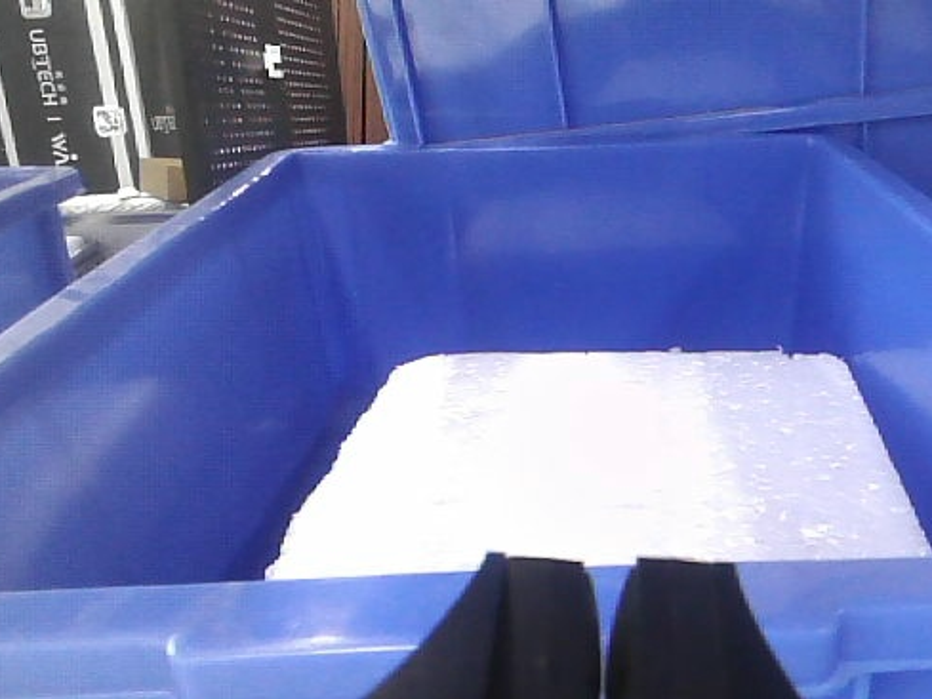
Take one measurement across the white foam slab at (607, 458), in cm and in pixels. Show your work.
Real span ≈ 24.9 cm
Opposite edges: (332, 468), (884, 448)
Span in pixels = sqrt((884 - 332)^2 + (468 - 448)^2) = 552 px
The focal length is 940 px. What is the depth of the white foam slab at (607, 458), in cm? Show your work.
Distance = focal length * real span / span in pixels = 940 * 24.9 / 552 = 42.4 cm
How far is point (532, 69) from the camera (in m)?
0.581
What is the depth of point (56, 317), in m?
0.326
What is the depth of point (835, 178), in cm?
53.8
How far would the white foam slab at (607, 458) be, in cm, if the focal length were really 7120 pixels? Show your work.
Distance = focal length * real span / span in pixels = 7120 * 24.9 / 552 = 321.2 cm
